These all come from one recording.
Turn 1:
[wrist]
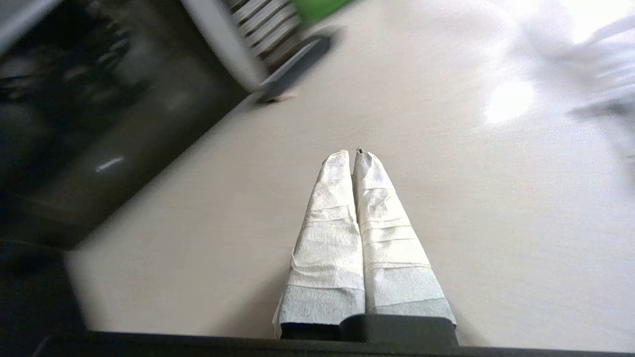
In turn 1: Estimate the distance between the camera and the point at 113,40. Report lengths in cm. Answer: 33.6 cm
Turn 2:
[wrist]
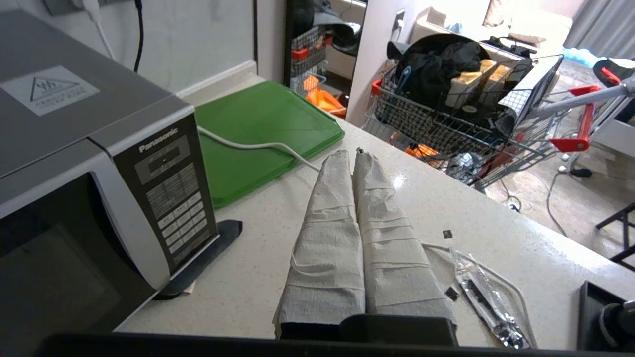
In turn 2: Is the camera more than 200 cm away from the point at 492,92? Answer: nope
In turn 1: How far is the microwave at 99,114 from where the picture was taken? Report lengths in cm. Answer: 37.1 cm
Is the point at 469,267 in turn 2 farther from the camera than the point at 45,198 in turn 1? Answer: yep
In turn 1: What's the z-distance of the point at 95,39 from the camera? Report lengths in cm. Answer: 32.5 cm
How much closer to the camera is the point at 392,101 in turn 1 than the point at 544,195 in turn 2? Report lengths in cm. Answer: 167.1 cm
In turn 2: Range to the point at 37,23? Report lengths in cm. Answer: 47.0 cm
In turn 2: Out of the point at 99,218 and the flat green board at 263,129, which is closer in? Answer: the point at 99,218
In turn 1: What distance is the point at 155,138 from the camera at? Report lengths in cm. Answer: 44.1 cm
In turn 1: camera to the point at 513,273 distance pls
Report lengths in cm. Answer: 35.8 cm
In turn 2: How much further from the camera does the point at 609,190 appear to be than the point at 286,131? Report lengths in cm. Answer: 147.4 cm
